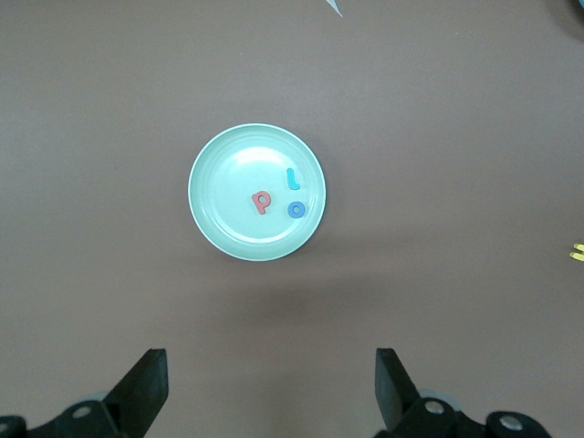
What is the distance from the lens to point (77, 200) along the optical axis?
1.764 ft

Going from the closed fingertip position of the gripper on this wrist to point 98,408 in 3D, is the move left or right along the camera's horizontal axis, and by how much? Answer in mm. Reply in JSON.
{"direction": "left", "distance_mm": 49}

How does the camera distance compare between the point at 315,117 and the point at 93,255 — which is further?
the point at 93,255

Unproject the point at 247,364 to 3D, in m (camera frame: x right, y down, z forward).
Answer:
(-0.076, 0.230, 0.572)

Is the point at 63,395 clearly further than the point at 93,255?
Yes

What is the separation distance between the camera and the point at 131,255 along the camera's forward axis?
0.549 metres

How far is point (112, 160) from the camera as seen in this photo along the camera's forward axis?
0.527 m

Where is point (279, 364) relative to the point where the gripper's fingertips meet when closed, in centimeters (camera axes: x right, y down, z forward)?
(-1.4, 16.7, 40.7)

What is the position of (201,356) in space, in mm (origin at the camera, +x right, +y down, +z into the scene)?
(-152, 217, 572)

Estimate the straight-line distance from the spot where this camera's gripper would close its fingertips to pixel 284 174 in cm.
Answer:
38.0

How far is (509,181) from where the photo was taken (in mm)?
519

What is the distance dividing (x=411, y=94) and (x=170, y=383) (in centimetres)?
59.0

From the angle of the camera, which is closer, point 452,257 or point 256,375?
point 452,257

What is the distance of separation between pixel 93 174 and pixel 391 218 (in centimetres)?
45.4

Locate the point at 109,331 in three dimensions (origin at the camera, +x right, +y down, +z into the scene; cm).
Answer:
(-30.1, 17.6, 56.9)

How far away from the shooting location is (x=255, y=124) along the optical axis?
487 mm

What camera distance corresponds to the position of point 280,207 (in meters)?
0.528

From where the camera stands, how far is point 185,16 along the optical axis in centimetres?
49.4

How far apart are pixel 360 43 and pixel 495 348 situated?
1.675ft

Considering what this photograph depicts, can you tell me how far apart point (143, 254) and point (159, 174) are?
12.6 cm

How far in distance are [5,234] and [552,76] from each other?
2.790ft

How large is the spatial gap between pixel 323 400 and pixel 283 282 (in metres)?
0.211

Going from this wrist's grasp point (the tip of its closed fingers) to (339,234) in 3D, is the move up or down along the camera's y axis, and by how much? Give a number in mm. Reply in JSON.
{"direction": "up", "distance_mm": 44}

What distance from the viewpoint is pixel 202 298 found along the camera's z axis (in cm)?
55.7

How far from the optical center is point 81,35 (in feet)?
1.644
